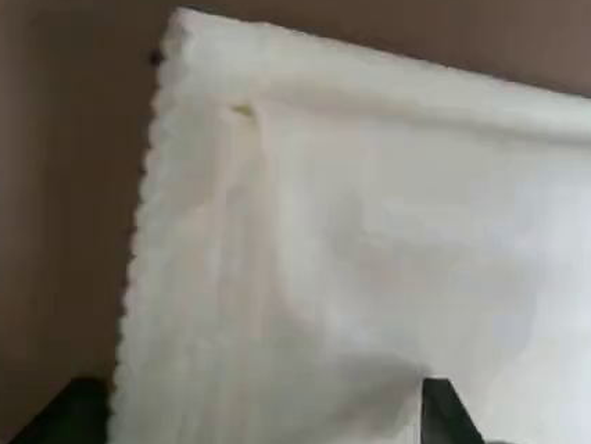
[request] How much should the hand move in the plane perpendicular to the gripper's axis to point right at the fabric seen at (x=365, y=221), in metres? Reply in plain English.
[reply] Shift it 0.028 m right and 0.048 m up.
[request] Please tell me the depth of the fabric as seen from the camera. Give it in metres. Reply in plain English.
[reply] Estimated at 0.152 m.
